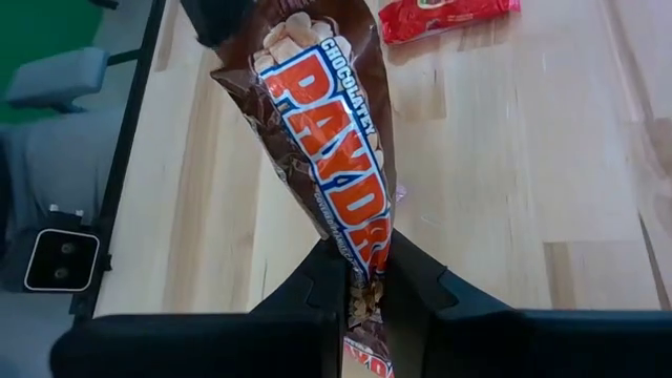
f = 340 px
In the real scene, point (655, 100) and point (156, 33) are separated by 16.0in, point to point.
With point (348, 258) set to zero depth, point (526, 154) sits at 4.4in.
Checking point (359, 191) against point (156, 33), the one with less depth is point (359, 191).
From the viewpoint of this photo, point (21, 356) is 10.5in away.
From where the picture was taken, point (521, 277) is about 6.9in away.
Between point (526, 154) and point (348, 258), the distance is 6.2in.
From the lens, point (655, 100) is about 7.0in away.
